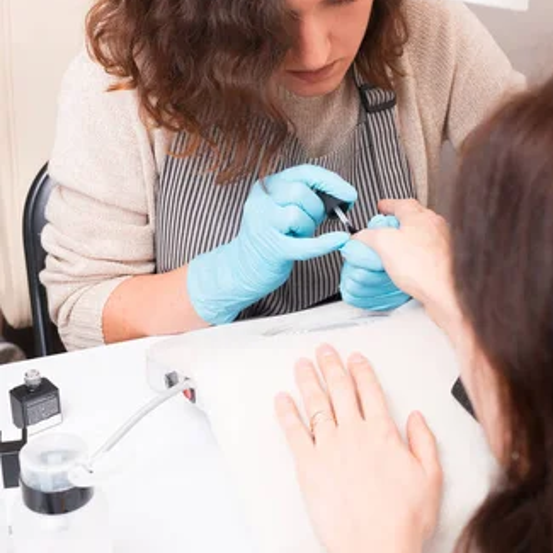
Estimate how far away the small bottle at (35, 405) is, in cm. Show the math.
Opposite edges: (33, 369), (33, 433)
True span ~ 6.2 cm
Apparent span = 433 - 369 = 64 px
Focal length ~ 1000 px
Distance = focal length * true span / apparent span = 1000 * 6.2 / 64 = 96.9 cm
